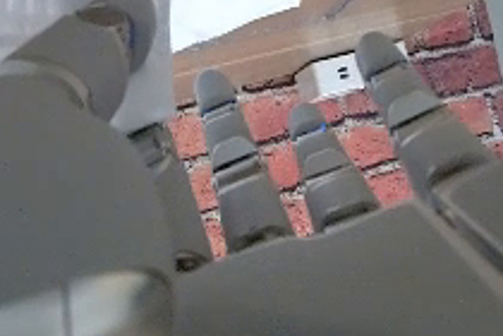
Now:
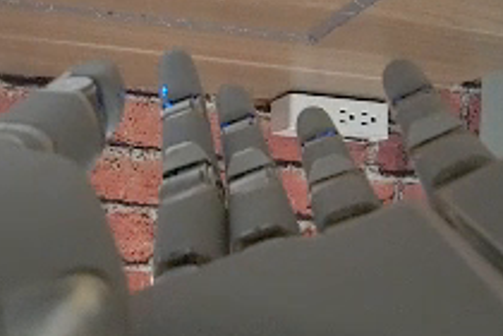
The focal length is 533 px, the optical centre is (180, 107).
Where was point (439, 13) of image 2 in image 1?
out of view
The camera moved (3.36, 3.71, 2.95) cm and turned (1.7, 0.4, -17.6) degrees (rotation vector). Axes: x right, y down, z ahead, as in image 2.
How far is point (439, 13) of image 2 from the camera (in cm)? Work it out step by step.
In image 1: out of view, so can't triangulate
Depth by eye ≈ 39.7 cm
